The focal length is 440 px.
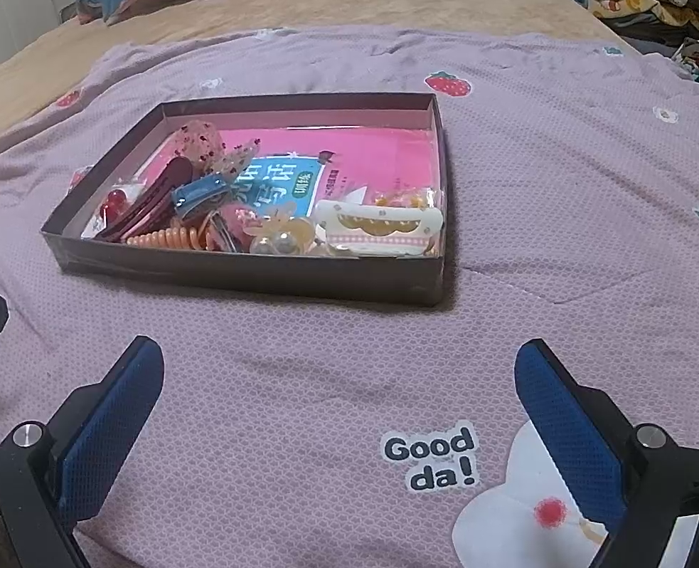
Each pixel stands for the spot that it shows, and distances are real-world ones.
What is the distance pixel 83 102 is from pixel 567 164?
652 mm

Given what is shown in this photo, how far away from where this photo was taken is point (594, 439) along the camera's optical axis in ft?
0.241

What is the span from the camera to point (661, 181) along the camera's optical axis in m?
0.313

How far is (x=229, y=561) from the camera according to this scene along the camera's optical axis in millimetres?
174

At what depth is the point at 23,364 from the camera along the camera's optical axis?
24.7 centimetres

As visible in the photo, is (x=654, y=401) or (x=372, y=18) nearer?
(x=654, y=401)

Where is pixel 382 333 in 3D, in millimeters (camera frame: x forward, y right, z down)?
(255, 19, 29)

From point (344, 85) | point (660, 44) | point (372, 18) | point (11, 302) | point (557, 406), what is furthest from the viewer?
point (660, 44)

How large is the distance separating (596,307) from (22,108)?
0.969 m

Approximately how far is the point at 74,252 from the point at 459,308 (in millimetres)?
278

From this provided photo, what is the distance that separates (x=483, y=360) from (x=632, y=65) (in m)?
0.575

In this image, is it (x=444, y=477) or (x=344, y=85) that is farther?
(x=344, y=85)

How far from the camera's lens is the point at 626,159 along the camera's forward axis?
33.9 cm

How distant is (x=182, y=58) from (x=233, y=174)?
435 mm

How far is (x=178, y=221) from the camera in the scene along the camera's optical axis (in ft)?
1.040

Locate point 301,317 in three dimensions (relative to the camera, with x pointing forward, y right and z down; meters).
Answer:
(0.266, -0.029, 0.020)

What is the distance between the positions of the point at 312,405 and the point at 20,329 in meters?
0.235

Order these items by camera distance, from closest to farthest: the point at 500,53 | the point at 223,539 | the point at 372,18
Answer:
the point at 223,539 → the point at 500,53 → the point at 372,18

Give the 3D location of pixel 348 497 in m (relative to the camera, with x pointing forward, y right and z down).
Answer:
(0.195, 0.000, 0.105)

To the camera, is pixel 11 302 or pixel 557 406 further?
pixel 11 302

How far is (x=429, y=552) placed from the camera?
0.173m

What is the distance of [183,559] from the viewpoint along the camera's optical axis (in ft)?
0.566

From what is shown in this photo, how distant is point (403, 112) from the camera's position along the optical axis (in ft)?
1.323
